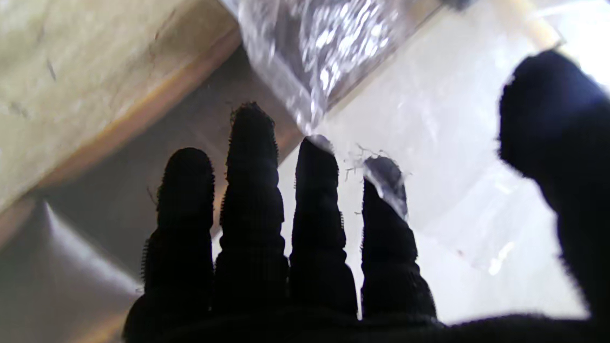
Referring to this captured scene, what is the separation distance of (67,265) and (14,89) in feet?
0.834

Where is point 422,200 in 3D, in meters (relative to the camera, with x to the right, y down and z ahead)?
(0.264, 0.065, 0.670)

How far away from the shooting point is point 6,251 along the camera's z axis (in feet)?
1.174

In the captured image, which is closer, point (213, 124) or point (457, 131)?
point (213, 124)

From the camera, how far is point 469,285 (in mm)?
669

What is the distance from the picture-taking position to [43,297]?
358mm

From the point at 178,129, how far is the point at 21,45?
0.268 m

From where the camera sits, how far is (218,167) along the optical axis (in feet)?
1.512

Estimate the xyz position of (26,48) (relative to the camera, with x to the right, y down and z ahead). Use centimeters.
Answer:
(-19.0, -8.4, 19.4)

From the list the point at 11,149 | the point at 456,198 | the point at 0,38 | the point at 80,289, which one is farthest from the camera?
the point at 456,198

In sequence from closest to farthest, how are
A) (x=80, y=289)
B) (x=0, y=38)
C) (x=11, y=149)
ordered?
(x=0, y=38) < (x=11, y=149) < (x=80, y=289)

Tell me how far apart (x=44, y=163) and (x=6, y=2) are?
27.2 cm

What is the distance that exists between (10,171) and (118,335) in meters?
0.233

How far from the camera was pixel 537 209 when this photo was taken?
782mm

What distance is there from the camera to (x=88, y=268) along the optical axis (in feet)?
1.248

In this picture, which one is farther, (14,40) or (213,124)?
(213,124)

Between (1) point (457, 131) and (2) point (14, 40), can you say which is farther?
(1) point (457, 131)

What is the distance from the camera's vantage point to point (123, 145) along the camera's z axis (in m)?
0.421

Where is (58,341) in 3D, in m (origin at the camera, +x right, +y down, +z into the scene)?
(-0.298, 0.205, 0.353)

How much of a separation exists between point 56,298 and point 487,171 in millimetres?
876

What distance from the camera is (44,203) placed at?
380 mm

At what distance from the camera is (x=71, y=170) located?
39.6 cm

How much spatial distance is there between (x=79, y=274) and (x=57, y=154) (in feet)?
0.507
